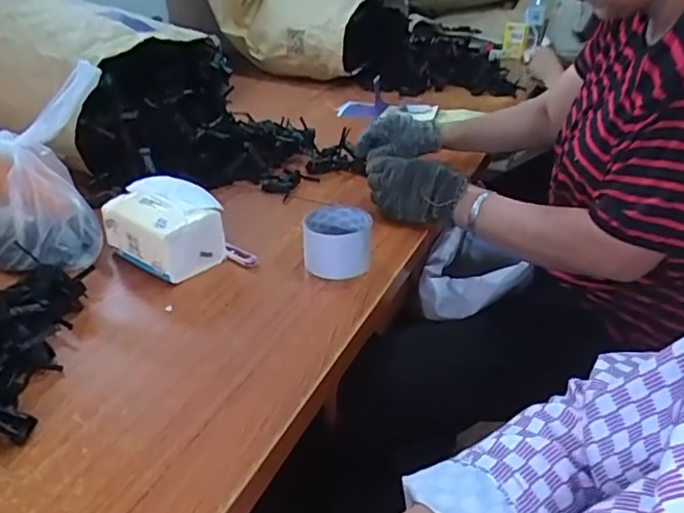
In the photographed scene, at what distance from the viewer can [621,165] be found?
24.91 inches

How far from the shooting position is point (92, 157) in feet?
2.86

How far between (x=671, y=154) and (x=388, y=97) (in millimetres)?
935

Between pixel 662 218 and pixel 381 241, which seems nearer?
pixel 662 218

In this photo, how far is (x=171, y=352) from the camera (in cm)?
59.2

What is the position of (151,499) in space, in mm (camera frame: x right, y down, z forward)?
(-144, 184, 433)

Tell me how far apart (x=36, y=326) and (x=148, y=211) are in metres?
0.18

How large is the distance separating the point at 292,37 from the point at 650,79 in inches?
41.92

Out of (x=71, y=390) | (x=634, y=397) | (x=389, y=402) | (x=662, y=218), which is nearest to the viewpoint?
(x=634, y=397)

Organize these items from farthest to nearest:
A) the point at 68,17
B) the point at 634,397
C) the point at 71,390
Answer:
the point at 68,17 > the point at 71,390 > the point at 634,397

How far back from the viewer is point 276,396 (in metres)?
0.53

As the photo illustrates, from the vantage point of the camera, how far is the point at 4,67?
85.6 centimetres

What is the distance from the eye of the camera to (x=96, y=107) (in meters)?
0.86

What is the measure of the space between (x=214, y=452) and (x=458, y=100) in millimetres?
1052

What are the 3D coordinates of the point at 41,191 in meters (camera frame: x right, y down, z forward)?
(-0.360, -0.078, 0.685)

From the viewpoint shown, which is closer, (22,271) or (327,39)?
(22,271)

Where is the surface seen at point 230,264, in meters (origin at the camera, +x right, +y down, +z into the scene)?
(-0.141, 0.011, 0.722)

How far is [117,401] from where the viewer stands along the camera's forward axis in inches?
20.55

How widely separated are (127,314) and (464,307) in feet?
1.47

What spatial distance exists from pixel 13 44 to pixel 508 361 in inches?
33.57

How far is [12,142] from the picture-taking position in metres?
0.70

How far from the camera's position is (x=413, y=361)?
2.478 feet

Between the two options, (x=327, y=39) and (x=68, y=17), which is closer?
(x=68, y=17)
